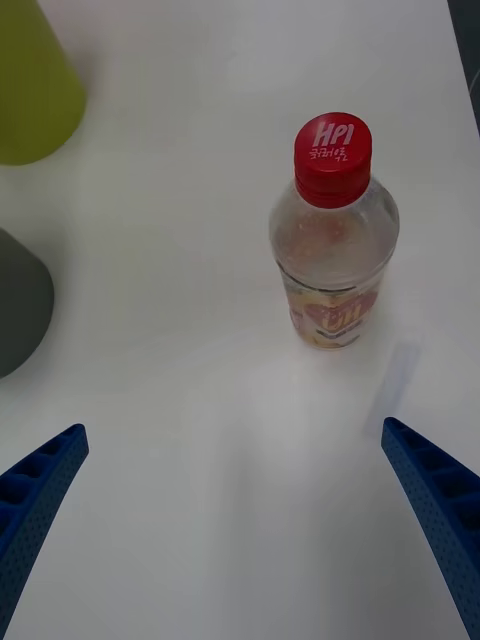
Prompt: From where this photo was taken, how far away is the green bin located at [33, 89]?
Response: Approx. 41.2 centimetres.

Prompt: distance camera the gray bin located at [20, 305]
Response: Approx. 36.2 centimetres.

Prompt: Is the white tabletop located at [201, 380] nearer to the camera than the surface at [290, 521], or the other way round?
Response: The surface at [290, 521].

Prompt: If I'm looking through this camera, how far away is the surface at [189, 401]?
Response: Approx. 35.0 centimetres.

Prompt: Compute the depth of the plastic bottle located at [334, 262] in camera coordinates.
Response: Approx. 19.3 centimetres.

Prompt: Checking: how far is the surface at [144, 104] from my camera right now?
Response: Approx. 46.6 centimetres.

Prompt: How far apart are the white tabletop located at [201, 380] and the green bin located at [33, 89] in real space, point to point?
Response: Approx. 35.6 centimetres.

